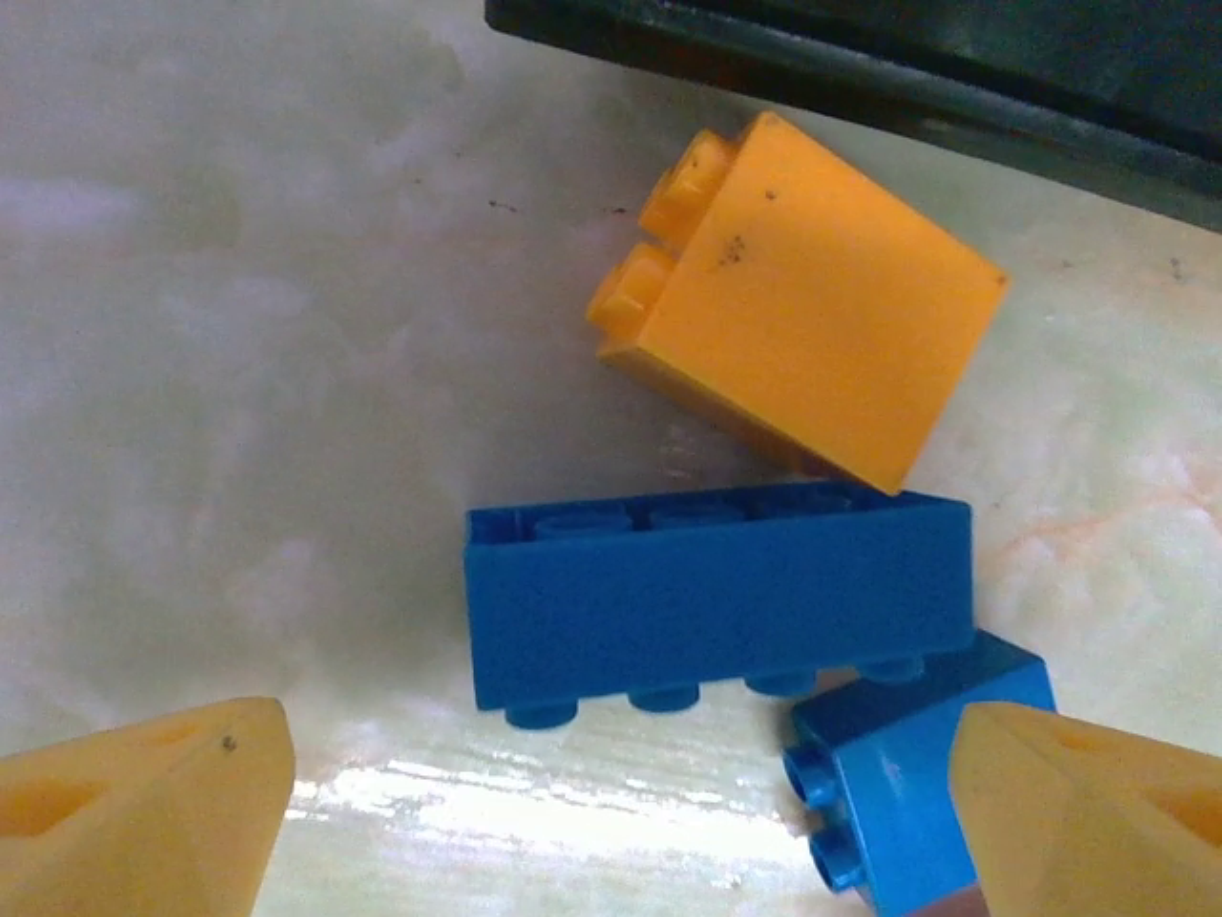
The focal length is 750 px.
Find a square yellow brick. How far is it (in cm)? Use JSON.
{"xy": [799, 306], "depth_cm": 8.9}
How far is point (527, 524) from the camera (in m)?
0.10
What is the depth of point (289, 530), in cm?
11.0
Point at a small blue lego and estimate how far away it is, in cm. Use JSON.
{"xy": [867, 765], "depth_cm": 11.4}
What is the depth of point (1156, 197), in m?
0.10
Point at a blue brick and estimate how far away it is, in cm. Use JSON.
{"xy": [638, 597], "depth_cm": 8.9}
